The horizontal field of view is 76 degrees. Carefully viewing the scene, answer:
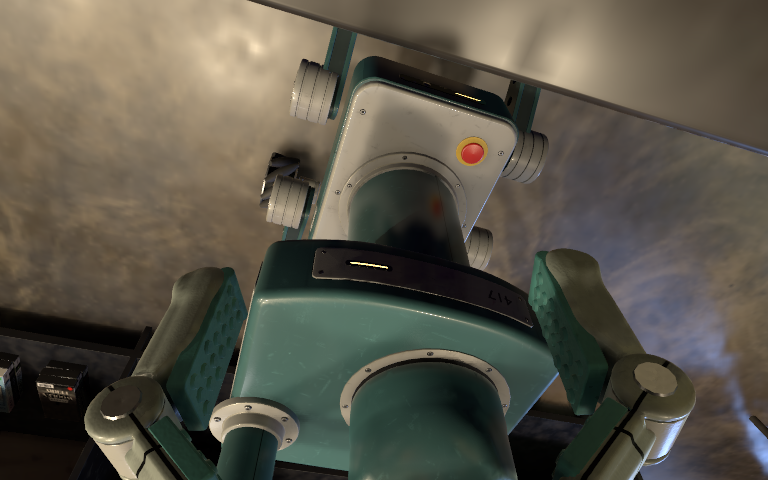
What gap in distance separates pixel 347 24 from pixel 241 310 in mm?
82

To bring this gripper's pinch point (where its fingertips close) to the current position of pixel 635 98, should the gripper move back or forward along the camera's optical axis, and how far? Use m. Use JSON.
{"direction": "forward", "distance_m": 0.030}

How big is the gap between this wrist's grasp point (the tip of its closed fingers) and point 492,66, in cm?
7.2

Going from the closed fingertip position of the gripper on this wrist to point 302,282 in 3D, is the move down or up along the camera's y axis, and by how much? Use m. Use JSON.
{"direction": "down", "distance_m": 0.025}

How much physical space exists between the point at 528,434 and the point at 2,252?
1.832m

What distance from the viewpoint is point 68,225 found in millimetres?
1364

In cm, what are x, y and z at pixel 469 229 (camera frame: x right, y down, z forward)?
(14.3, -1.8, 82.2)

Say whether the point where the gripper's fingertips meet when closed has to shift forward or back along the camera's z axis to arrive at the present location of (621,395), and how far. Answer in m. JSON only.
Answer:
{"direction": "back", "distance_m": 0.038}

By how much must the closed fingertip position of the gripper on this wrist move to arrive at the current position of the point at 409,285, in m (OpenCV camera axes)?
(0.022, 0.029, 0.299)

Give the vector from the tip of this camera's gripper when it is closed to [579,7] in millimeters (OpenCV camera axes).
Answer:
(53, -73, 14)

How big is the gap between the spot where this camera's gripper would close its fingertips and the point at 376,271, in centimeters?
30.3

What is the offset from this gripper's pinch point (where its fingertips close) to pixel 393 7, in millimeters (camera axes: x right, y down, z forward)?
(2, -73, 13)

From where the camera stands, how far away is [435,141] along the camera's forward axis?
72.5cm

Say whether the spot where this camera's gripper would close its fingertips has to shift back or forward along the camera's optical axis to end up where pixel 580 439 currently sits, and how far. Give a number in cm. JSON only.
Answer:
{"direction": "back", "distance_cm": 4.4}

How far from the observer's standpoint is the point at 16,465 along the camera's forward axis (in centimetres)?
165.9

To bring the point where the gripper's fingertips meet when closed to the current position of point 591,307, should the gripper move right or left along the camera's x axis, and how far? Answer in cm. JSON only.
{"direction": "right", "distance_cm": 4.1}

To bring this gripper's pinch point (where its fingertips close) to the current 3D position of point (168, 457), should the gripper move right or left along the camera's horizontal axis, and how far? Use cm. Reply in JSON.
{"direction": "left", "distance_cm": 3.4}

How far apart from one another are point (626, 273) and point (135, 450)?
161.6cm

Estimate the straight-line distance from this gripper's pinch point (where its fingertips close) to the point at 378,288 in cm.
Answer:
29.0

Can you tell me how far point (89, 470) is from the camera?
128.8 cm
